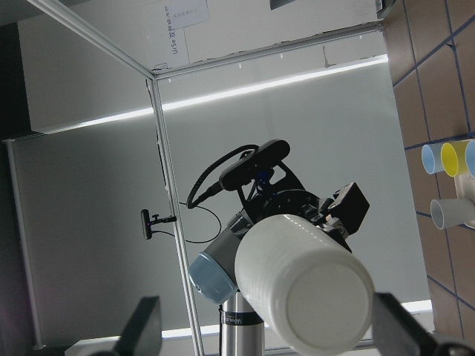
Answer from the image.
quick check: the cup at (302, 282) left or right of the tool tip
right
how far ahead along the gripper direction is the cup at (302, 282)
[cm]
6.4 centimetres
